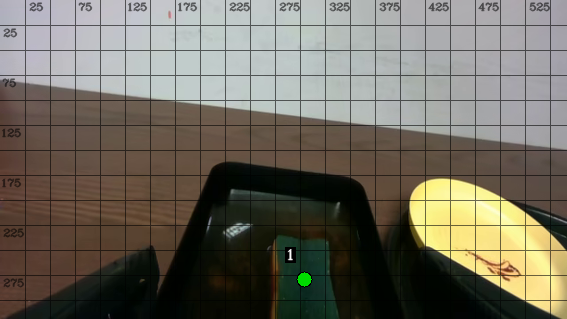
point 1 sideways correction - Right: 16 millimetres
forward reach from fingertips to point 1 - 102 millimetres
